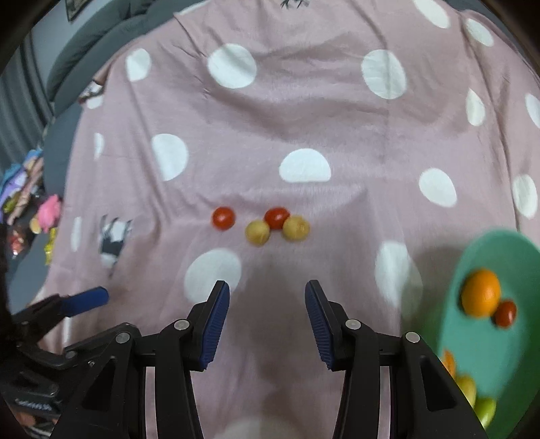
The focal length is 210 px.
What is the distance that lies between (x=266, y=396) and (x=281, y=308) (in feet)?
0.26

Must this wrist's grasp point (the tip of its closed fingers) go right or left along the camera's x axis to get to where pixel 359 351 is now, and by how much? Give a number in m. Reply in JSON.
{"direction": "right", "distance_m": 0.031}

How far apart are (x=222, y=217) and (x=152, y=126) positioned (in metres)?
0.18

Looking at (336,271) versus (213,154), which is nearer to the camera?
(336,271)

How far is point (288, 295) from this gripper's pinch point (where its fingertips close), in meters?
0.06

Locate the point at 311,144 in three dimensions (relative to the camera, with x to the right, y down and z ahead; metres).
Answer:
(0.058, -0.119, 0.265)

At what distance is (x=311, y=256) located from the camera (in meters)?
0.20

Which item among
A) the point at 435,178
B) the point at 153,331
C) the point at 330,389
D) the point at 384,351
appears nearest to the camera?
the point at 384,351

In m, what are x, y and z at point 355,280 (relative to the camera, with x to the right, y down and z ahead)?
(0.072, 0.041, 0.160)

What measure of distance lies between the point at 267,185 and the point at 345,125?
0.14 metres

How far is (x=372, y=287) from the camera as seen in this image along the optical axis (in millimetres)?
143

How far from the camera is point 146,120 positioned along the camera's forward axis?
24.6 centimetres

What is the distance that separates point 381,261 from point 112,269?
317 millimetres

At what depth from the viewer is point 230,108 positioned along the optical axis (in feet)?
0.81

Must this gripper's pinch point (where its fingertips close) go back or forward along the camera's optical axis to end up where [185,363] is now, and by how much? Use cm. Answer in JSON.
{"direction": "back", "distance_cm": 7.0}

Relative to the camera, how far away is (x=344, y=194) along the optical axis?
0.22m

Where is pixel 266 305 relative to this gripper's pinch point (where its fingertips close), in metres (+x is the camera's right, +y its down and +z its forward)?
(-0.004, 0.031, 0.052)

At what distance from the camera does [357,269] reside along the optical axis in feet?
0.54

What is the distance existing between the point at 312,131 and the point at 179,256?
0.24 meters

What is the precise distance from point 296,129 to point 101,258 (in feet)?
1.09

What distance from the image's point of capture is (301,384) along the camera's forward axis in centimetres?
12.6

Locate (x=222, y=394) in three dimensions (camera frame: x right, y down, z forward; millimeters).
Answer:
(-39, 135, 129)

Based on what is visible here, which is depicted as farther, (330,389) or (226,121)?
(226,121)

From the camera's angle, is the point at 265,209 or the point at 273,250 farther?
the point at 265,209

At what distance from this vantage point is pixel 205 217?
26.9 cm

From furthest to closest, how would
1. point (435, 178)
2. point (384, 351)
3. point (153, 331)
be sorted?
point (435, 178) > point (153, 331) > point (384, 351)

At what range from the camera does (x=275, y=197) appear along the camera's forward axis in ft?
0.79
